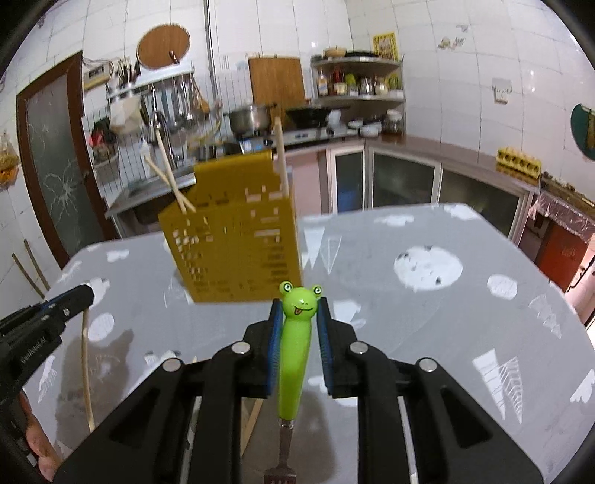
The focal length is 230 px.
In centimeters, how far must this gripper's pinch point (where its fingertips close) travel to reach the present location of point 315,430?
11.7

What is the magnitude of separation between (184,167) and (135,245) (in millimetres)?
950

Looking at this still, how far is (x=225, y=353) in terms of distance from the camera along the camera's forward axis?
71 millimetres

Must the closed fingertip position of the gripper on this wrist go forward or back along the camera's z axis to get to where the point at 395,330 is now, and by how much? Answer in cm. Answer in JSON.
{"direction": "forward", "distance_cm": 8.8}

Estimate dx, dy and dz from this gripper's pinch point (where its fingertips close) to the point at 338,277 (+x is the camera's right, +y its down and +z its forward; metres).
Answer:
(0.053, 0.007, 0.168)

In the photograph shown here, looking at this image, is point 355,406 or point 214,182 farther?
point 214,182

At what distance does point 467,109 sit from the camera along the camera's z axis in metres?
1.041

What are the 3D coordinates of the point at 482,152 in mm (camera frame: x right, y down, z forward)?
(1264, -631, 1096)

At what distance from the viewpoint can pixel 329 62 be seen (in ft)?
4.416

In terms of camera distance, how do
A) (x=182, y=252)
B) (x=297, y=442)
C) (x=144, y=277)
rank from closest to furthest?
(x=297, y=442), (x=182, y=252), (x=144, y=277)

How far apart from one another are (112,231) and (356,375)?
1767 millimetres

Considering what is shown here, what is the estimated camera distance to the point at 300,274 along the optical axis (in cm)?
25.8

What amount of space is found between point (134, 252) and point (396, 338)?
50.3 centimetres

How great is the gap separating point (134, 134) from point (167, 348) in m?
1.474

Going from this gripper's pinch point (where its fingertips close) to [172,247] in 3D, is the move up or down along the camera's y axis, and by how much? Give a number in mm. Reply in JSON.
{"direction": "up", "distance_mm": 33}

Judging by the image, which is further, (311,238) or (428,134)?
(428,134)

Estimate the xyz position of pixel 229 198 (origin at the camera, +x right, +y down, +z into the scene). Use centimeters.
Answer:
(-9.0, -6.0, 28.7)

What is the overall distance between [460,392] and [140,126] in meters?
1.606

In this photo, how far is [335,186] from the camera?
54.06 inches

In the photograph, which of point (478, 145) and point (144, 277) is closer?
point (144, 277)

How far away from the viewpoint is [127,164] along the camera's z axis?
1.114m

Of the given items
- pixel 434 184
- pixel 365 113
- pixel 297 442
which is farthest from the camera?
pixel 365 113

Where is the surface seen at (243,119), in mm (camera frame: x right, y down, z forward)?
(-298, -682, 1099)

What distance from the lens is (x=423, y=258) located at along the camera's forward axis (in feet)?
1.001

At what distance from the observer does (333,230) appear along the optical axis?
1.280 ft

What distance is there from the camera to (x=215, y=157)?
1306mm

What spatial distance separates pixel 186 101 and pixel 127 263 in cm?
125.8
